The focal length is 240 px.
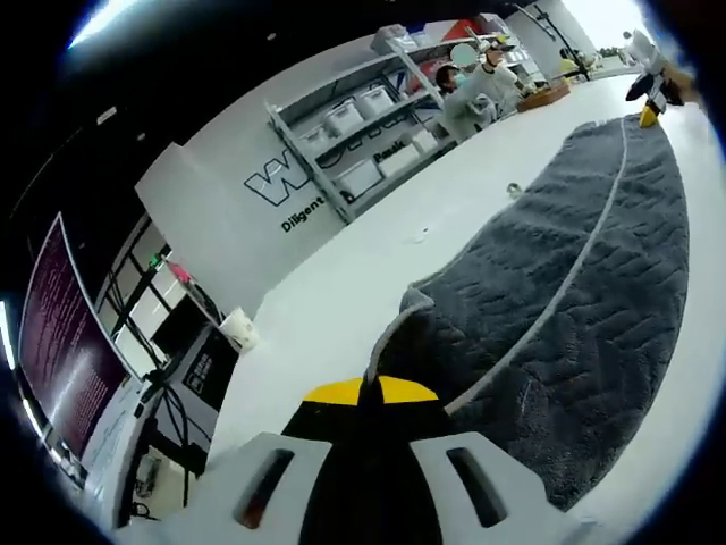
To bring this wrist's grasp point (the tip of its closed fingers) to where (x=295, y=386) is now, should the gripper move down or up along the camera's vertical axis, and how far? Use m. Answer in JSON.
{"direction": "down", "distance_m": 0.088}

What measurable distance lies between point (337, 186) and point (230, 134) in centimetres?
142.2

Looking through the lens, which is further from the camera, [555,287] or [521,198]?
[521,198]

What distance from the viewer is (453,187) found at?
1.625 feet

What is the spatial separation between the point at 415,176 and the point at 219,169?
2249 millimetres

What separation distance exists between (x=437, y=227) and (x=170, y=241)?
2763 millimetres

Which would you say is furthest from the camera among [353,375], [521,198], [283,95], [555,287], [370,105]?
[283,95]

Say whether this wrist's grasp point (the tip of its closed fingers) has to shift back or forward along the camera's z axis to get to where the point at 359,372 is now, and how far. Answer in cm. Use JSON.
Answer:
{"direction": "forward", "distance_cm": 9.0}

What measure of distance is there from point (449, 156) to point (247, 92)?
8.554 feet

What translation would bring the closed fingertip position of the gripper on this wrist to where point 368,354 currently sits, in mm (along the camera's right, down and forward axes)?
(3, 32, 106)

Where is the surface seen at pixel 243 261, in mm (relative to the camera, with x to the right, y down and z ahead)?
(-1324, -108, 2319)

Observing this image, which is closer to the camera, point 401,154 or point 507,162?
point 507,162

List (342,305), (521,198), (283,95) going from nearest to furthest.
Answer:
1. (521,198)
2. (342,305)
3. (283,95)

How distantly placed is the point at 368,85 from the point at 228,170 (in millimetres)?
1937

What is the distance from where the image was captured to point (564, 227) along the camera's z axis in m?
0.167

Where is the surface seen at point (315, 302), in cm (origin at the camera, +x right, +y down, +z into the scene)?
(-10.0, 5.9, 45.5)

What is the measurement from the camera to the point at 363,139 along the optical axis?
2.461 meters

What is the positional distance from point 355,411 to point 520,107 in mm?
1468

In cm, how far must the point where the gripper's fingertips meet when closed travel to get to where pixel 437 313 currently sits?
10.6

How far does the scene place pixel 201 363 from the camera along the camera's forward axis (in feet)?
5.444

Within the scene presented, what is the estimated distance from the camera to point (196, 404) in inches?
51.32

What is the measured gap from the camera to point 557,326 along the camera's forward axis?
0.110 metres

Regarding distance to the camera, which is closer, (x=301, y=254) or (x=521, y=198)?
(x=521, y=198)

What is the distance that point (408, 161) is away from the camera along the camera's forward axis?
225.3cm

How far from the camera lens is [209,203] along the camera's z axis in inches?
82.63

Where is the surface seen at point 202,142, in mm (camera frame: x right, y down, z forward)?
(-1860, -1455, 1937)

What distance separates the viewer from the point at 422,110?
2.491 m
